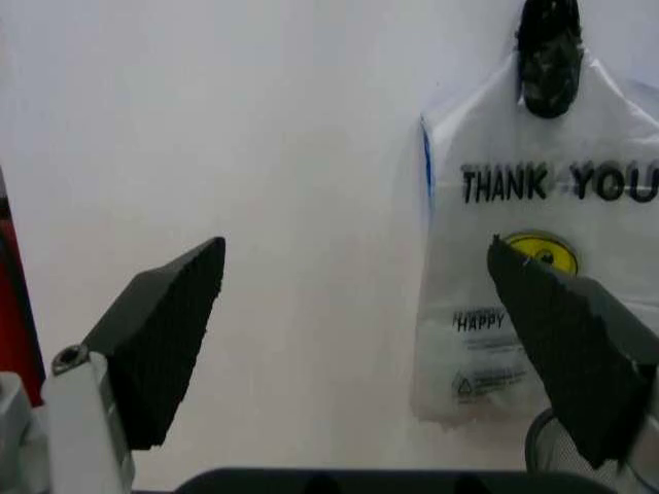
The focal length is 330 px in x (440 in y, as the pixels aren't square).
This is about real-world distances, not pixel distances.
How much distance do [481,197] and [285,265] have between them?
0.905 feet

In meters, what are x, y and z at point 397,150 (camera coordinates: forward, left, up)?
(0.463, -0.097, 0.104)

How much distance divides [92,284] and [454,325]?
0.55 meters

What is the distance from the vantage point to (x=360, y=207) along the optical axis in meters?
0.48

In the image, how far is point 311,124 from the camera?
464 millimetres

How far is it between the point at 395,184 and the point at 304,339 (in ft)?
0.73

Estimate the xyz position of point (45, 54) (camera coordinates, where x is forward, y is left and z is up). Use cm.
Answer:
(46.9, 39.9, 20.9)

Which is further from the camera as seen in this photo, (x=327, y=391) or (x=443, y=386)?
(x=327, y=391)

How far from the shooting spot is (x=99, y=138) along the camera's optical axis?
1.594 ft

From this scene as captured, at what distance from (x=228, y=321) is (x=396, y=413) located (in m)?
0.29

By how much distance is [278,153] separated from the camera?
474 millimetres

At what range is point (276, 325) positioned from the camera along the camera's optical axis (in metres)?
0.52

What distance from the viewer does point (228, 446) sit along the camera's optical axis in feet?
1.85

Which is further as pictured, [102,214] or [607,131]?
[102,214]

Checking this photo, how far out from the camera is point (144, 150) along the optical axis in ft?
1.59

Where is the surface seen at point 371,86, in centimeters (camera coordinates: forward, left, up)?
(45.0, -5.9, 16.6)

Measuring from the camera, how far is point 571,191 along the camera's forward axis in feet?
1.38

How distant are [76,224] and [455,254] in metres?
0.56

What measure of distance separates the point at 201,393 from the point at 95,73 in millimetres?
393

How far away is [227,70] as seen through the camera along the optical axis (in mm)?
458
